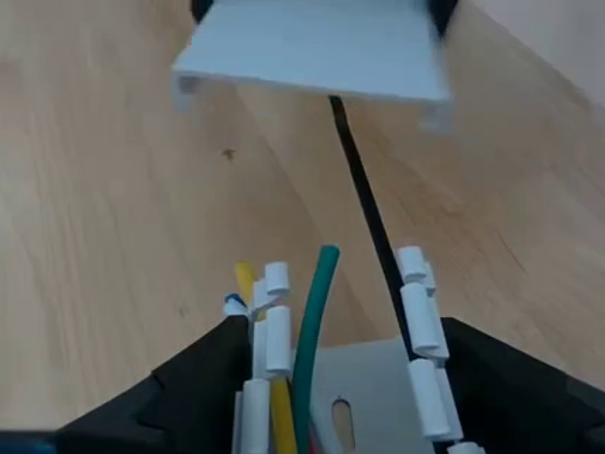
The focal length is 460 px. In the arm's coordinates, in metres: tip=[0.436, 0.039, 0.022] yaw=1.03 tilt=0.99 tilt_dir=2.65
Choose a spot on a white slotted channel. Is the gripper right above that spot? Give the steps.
White slotted channel: at (418, 302)
Going straight down, the gripper lands at: (350, 365)
Error right in the image: about 0.014 m
Error up in the image: about -0.003 m
Image right, in the arm's axes = (cos(yaw), sin(yaw)) = (cos(1.03), sin(1.03)) = (0.515, 0.857)
Image up, in the arm's axes = (-sin(yaw), cos(yaw)) = (-0.857, 0.515)
Move = error right * image right + error up * image up = 0.014 * (0.515, 0.857) + (-0.003) * (-0.857, 0.515) = (0.010, 0.010) m
Target = tip + move = (0.436, 0.039) + (0.010, 0.010) = (0.446, 0.049) m
Distance to move = sqrt(0.010^2 + 0.010^2) = 0.014 m
Lined up (within 0.02 m)? 0.014 < 0.02, so yes
